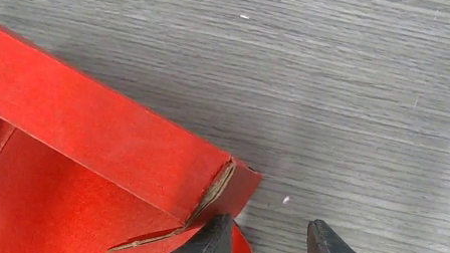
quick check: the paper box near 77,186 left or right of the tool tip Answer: Pretty sure it's left.
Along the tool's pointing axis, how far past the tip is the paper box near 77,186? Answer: 32 millimetres in the pointing direction.
